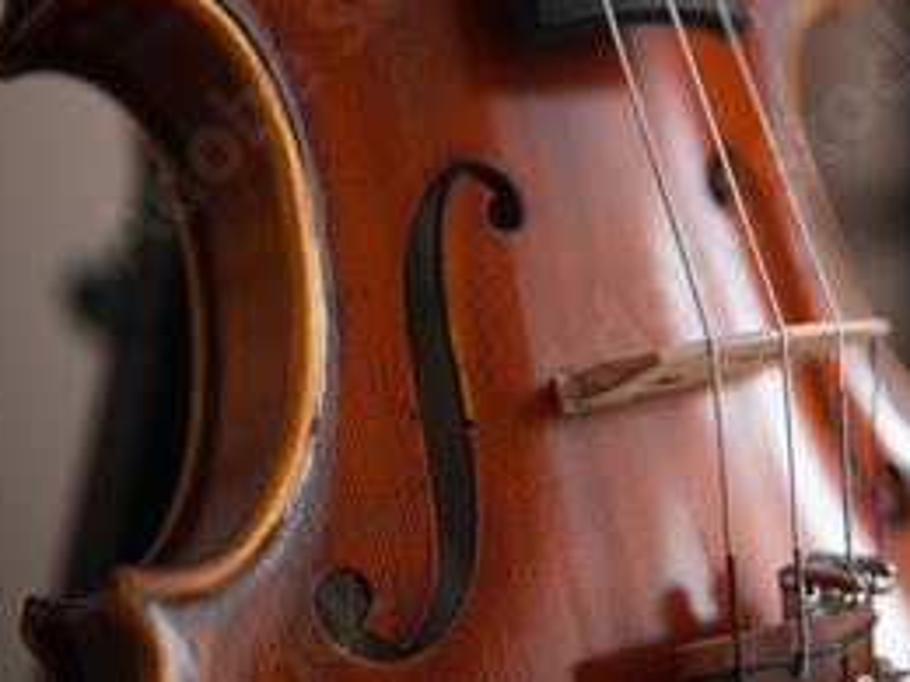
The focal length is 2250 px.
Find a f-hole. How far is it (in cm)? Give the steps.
Position in the image: (435, 431)
Edges: (393, 659), (467, 166)
Apparent size = sqrt((467 - 393)^2 + (659 - 166)^2) = 499 px
Real size: about 5.9 cm
Distance = focal length * real size / apparent size = 2250 * 5.9 / 499 = 26.6 cm
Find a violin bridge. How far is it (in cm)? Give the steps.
Position in the image: (698, 361)
Edges: (554, 393), (890, 323)
Apparent size = sqrt((890 - 554)^2 + (393 - 323)^2) = 343 px
Real size: about 4.1 cm
Distance = focal length * real size / apparent size = 2250 * 4.1 / 343 = 26.9 cm
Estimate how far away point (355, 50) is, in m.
0.278
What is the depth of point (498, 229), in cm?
27.9
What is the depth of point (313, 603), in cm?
24.8
